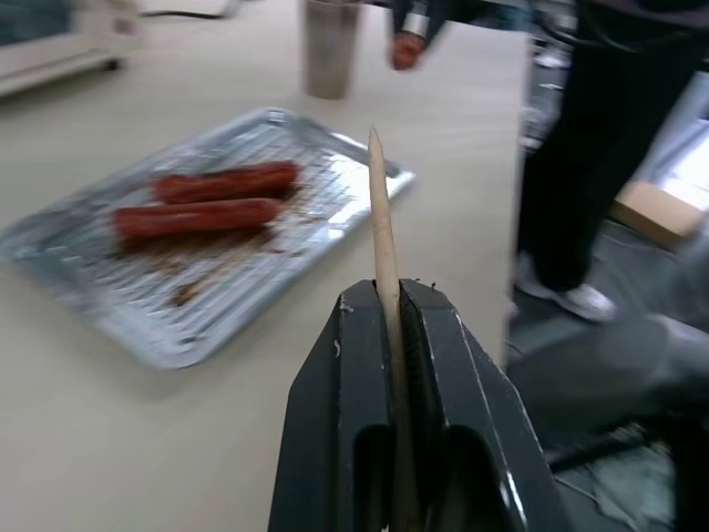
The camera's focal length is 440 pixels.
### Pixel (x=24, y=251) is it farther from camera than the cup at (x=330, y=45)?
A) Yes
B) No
B)

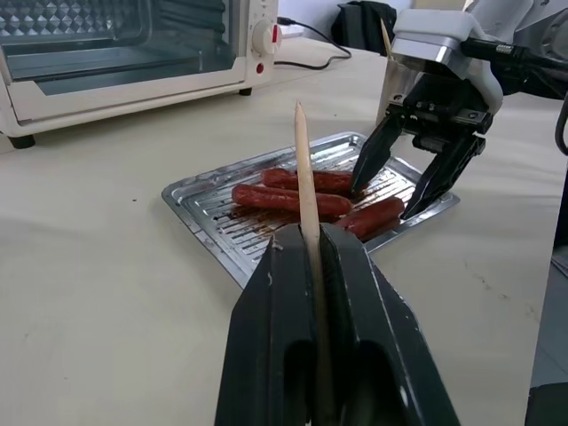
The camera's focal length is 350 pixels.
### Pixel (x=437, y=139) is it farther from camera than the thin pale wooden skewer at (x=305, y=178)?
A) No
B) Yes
B)

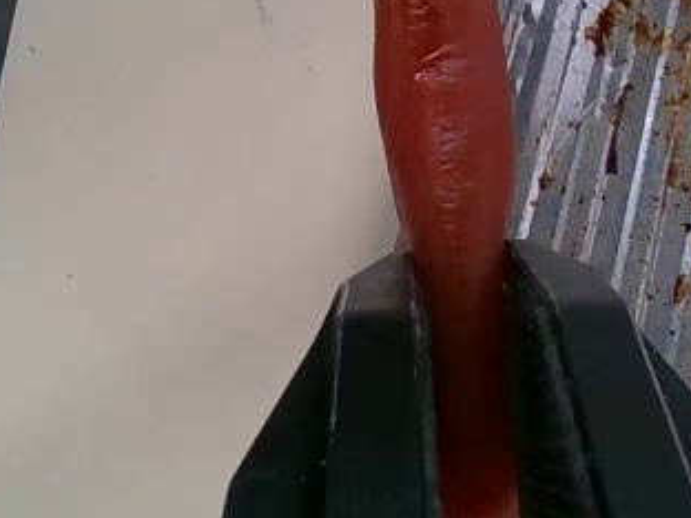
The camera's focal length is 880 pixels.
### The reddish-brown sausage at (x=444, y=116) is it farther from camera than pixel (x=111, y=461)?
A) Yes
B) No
B)

